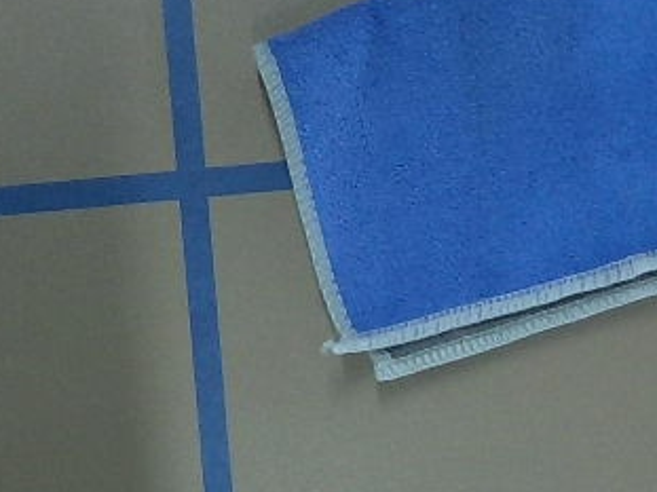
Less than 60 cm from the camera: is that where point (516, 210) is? Yes.
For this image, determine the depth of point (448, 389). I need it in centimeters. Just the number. 33.7
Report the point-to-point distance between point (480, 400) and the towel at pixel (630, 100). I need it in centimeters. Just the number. 11.3
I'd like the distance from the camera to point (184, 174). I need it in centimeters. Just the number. 33.5
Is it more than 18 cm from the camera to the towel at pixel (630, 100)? Yes.
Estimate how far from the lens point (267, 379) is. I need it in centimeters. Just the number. 33.6
